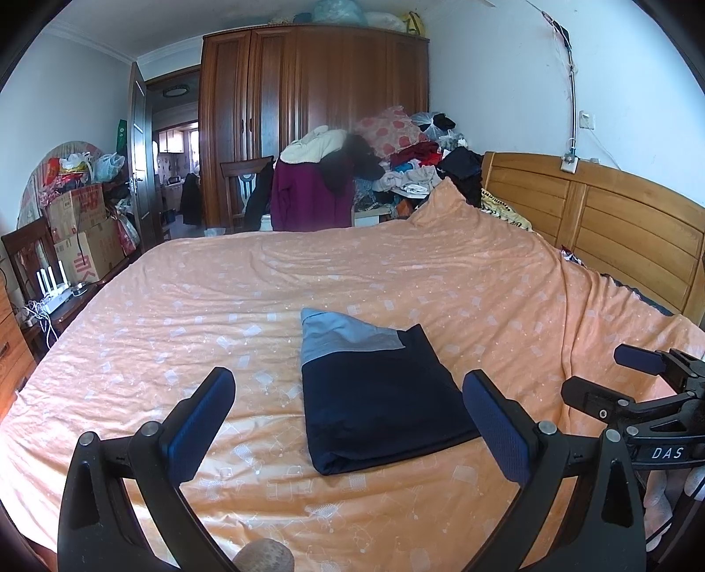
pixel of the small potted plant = not in the image
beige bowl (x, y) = not in this picture
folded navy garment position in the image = [375, 391]
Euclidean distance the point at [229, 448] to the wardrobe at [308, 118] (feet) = 7
